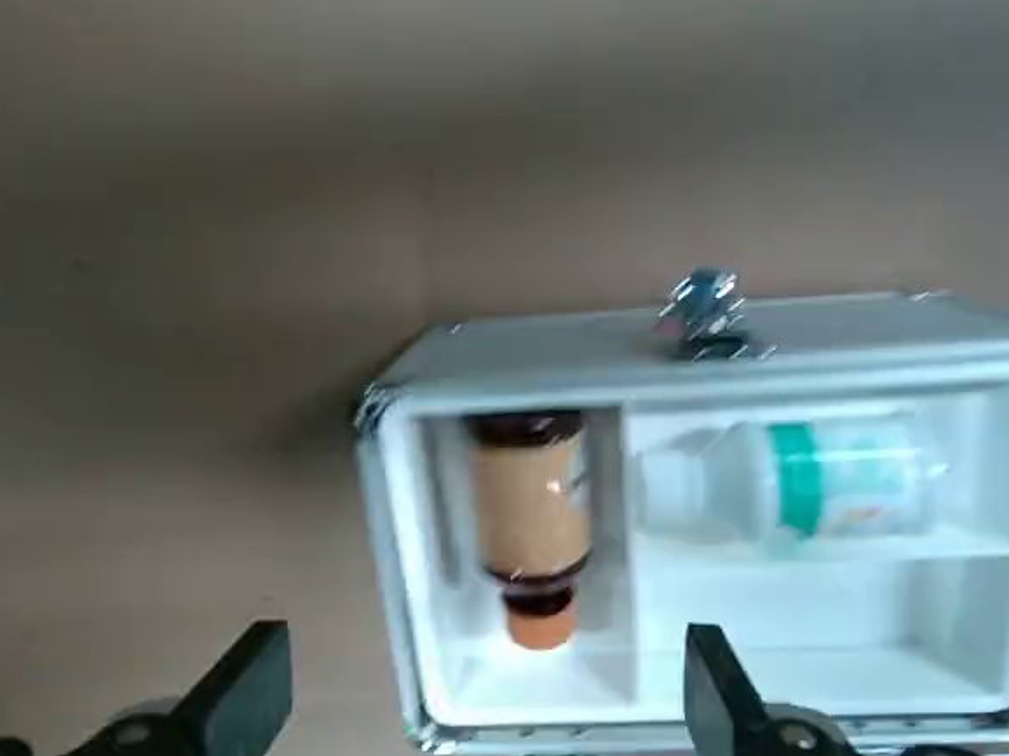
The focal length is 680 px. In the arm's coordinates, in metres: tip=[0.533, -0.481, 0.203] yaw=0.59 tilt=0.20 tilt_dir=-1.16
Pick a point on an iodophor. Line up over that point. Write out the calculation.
Iodophor: at (535, 500)
Spot straight below the gripper: (516, 484)
Error right in the image ≈ 0.007 m
Error up in the image ≈ -0.006 m
Image right, in the arm's axes = (cos(yaw), sin(yaw)) = (cos(0.59), sin(0.59)) = (0.831, 0.556)
Image up, in the arm's axes = (-sin(yaw), cos(yaw)) = (-0.556, 0.831)
Move = error right × image right + error up × image up = 0.007 × (0.831, 0.556) + (-0.006) × (-0.556, 0.831) = (0.009, -0.001) m
New position = tip + move = (0.533, -0.481) + (0.009, -0.001) = (0.542, -0.482) m
Distance to move = √(0.009² + (-0.001)²) = 0.009 m
Lined up before the move (within 0.02 m)? 0.009 < 0.02, so yes
